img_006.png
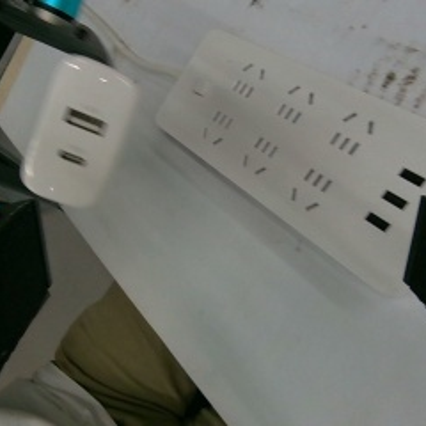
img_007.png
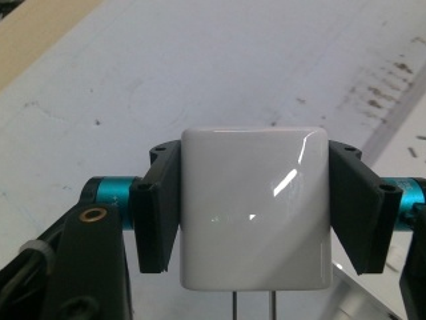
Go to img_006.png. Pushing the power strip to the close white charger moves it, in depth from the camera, closer
